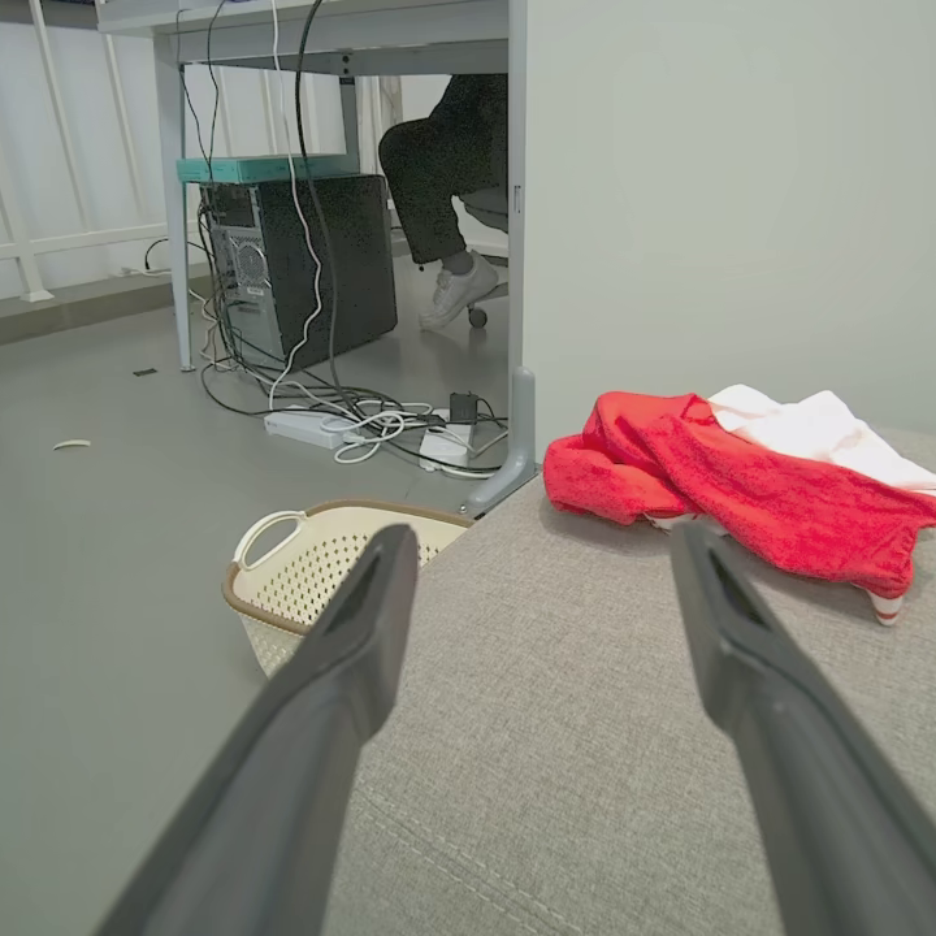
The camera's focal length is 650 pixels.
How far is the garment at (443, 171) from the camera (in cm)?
172.4
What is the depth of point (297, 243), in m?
1.54
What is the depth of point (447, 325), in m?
2.09
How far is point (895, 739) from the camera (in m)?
0.24
